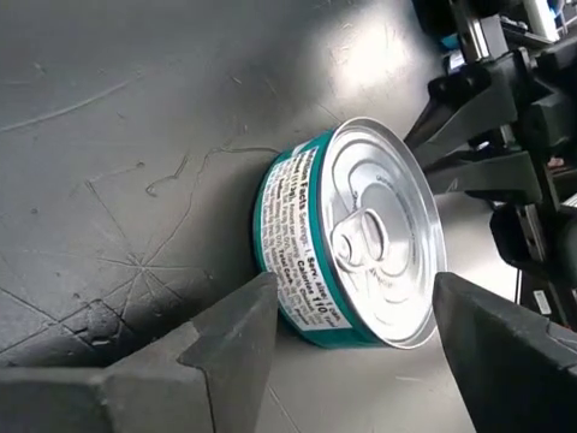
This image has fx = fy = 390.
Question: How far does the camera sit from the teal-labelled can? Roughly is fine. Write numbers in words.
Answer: Five inches.

